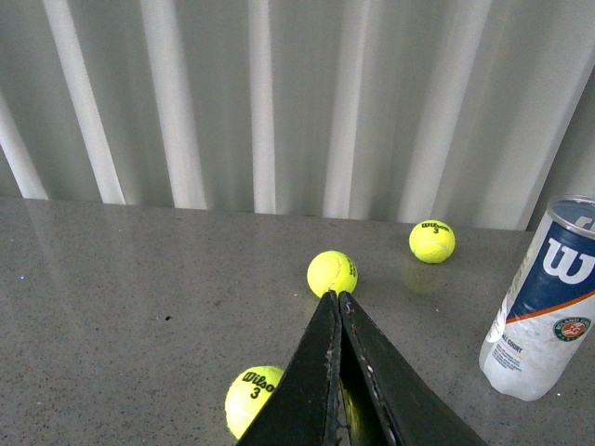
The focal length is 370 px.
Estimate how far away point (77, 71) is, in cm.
56.5
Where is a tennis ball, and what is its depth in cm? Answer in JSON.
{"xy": [333, 273], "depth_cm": 47.0}
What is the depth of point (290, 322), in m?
0.46
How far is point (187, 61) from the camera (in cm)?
56.1
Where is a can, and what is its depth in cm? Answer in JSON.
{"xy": [545, 301], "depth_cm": 31.8}
